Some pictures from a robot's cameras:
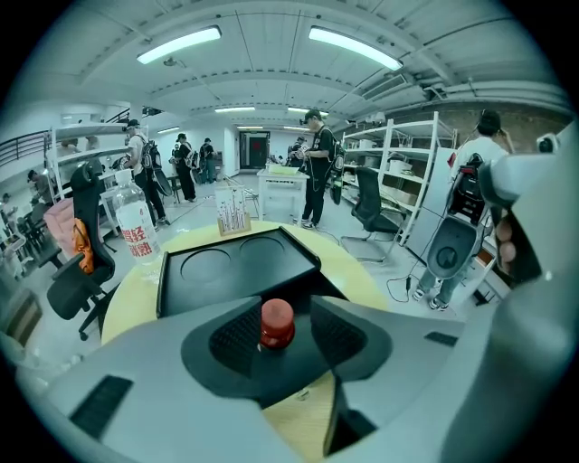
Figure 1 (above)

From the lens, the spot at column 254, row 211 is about 2.46 m away.
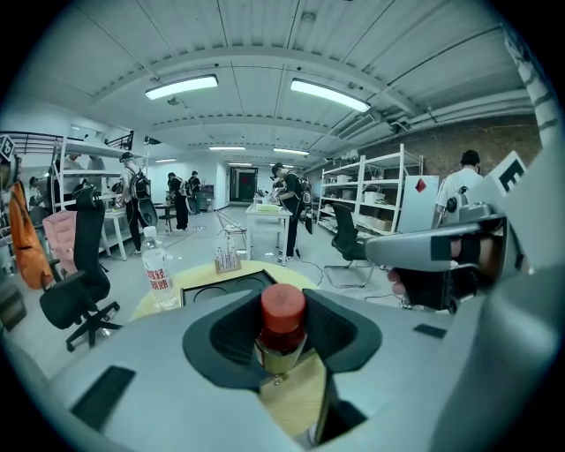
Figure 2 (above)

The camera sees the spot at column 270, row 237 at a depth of 2.96 m.
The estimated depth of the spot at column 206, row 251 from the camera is 2.10 m.
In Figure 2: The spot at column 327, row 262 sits 2.09 m from the camera.
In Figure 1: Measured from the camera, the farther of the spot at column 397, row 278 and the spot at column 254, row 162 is the spot at column 254, row 162.
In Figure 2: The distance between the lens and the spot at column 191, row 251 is 2.02 m.
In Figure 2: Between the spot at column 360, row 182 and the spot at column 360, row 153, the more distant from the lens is the spot at column 360, row 153.
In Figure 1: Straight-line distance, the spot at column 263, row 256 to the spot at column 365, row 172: 1.39 m.
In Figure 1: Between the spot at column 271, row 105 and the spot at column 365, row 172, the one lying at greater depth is the spot at column 271, row 105.
